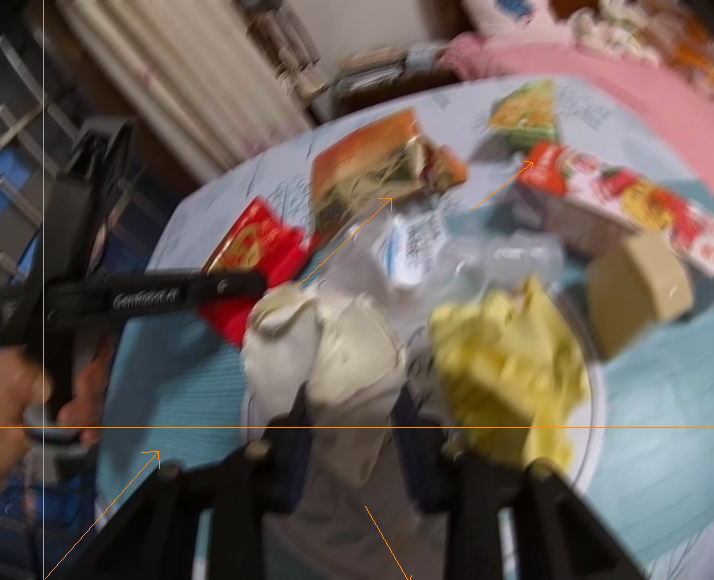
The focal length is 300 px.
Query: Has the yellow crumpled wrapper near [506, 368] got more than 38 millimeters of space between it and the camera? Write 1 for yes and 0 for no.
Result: 1
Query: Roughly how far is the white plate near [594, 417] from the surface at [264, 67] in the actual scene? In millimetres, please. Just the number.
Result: 999
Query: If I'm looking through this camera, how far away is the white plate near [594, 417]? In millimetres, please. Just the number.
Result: 96
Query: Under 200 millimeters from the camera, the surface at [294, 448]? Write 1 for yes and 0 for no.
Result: 1
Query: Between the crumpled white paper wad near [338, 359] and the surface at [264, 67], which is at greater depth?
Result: surface at [264, 67]
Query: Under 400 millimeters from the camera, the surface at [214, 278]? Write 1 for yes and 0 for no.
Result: 1
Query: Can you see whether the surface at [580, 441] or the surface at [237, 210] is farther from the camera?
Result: surface at [237, 210]
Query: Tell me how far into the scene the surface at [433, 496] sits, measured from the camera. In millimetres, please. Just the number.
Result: 60
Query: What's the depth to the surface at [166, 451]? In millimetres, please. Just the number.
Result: 176
